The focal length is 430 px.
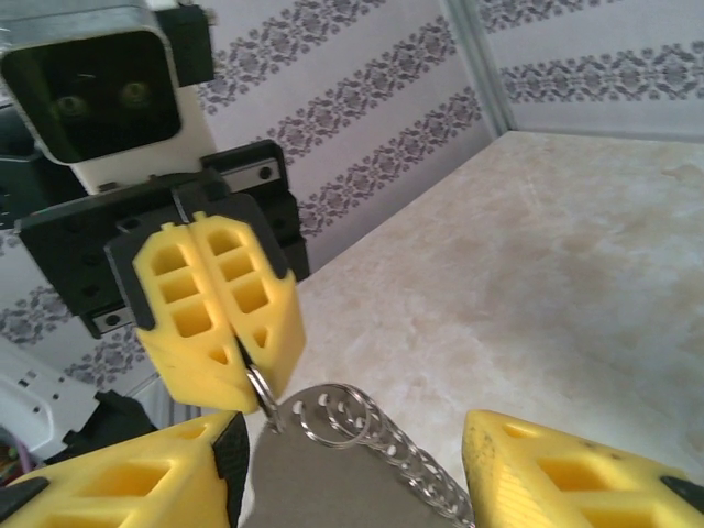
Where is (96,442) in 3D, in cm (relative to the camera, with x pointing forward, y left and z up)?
(42.1, 25.2, -17.1)

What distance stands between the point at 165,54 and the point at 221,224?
54 millimetres

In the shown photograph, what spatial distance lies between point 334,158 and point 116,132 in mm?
652

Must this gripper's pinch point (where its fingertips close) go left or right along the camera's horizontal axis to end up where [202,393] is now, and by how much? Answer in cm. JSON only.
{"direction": "left", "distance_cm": 4.6}

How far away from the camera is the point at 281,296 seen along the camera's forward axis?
0.139 metres

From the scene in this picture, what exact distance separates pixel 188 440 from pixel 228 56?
2.303 ft

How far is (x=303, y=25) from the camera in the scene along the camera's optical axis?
0.683m

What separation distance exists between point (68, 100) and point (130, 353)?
72.2cm

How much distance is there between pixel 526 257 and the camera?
512 millimetres

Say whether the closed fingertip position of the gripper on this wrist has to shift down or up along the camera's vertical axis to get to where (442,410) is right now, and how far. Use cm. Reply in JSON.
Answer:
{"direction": "down", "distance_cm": 9.8}

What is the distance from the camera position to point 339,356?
548 mm

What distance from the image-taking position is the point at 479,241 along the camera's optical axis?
58.8 centimetres

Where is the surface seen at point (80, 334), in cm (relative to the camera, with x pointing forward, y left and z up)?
(70.9, 44.9, -11.0)

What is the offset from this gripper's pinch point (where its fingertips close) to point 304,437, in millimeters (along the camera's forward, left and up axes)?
(39, 15, -16)

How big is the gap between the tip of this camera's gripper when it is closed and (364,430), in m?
0.044

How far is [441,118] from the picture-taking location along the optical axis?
81.8cm

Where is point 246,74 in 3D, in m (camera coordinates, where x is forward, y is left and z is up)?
(0.677, 0.166, 0.306)

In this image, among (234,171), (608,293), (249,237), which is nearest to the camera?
(249,237)

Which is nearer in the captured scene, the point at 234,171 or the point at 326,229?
the point at 234,171

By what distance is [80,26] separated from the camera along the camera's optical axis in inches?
4.40

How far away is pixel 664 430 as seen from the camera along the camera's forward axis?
0.298m

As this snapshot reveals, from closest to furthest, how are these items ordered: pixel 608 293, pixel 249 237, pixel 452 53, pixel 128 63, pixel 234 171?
pixel 128 63
pixel 249 237
pixel 234 171
pixel 608 293
pixel 452 53

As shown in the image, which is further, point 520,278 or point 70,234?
point 520,278

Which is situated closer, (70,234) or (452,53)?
(70,234)

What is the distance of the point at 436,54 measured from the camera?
77.3 centimetres

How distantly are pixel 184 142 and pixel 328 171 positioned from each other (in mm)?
619

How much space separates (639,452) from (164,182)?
1.118 feet
